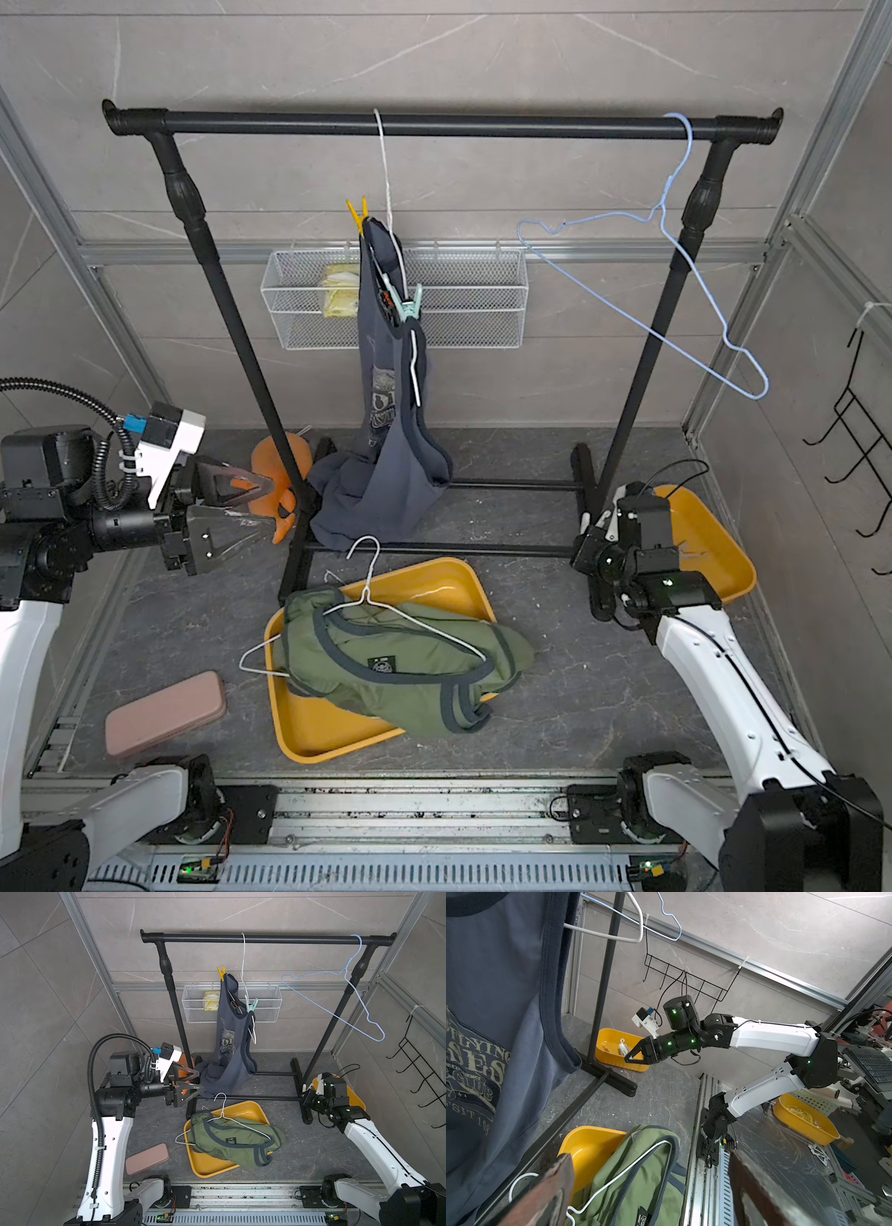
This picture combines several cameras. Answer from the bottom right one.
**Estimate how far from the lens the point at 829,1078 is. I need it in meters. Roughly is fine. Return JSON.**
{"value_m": 0.49}

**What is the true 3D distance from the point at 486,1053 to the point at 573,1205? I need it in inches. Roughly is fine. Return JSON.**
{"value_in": 12}

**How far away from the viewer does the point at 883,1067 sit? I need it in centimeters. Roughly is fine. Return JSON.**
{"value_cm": 74}

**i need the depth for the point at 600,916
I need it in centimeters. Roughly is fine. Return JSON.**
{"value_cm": 72}

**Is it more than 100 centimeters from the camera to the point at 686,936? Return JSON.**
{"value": false}

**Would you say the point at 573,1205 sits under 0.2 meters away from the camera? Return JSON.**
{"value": false}

